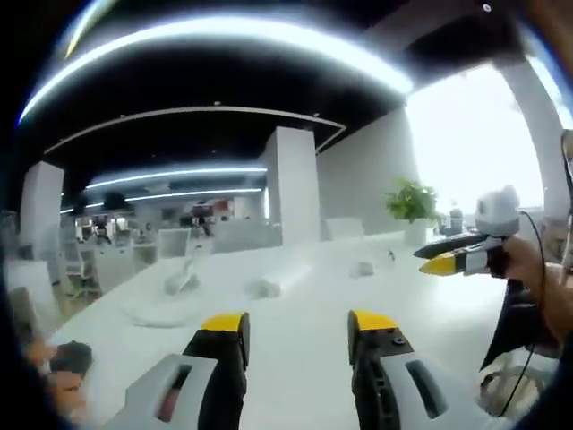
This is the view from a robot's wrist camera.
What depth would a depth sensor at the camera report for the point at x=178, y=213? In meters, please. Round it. 4.0 m
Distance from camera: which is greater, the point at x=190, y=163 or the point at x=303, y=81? The point at x=190, y=163
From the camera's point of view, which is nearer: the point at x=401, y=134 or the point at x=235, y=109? The point at x=401, y=134
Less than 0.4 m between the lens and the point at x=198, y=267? No
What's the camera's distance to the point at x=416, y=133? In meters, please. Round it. 1.9 m
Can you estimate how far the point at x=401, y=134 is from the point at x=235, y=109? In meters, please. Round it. 2.5 m
